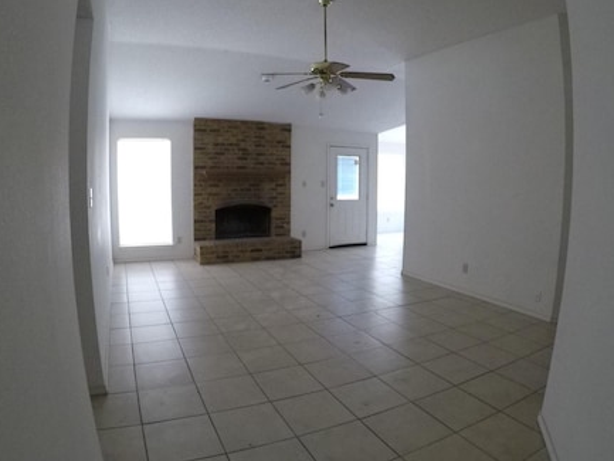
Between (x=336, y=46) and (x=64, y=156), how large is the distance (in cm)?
382

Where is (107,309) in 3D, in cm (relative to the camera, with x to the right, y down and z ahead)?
(-176, 69, 317)

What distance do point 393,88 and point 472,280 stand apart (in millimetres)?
3273

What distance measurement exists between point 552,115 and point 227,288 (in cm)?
387

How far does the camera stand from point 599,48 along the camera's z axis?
1491 millimetres

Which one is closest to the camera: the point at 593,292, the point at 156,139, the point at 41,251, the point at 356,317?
the point at 41,251

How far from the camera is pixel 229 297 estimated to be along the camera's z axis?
430 centimetres

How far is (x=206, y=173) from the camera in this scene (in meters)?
6.28

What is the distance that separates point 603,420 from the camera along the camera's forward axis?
4.59 ft

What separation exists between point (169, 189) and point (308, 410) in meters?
5.02

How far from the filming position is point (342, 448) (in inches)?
73.7

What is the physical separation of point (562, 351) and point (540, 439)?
0.54 m

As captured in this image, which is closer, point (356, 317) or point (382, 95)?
point (356, 317)

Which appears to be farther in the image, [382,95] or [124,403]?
[382,95]

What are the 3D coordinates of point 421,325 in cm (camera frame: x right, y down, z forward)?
(104, 87, 352)

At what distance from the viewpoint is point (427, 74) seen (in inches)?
184

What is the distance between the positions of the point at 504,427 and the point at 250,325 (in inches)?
81.7

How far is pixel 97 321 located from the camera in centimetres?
209

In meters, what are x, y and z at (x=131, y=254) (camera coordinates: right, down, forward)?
(-2.97, 0.39, 6.08)

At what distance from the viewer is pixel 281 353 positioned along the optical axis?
2.86 meters

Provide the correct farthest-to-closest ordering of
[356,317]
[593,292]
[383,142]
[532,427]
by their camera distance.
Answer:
[383,142]
[356,317]
[532,427]
[593,292]

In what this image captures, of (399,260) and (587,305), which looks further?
(399,260)

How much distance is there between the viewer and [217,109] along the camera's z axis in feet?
19.5
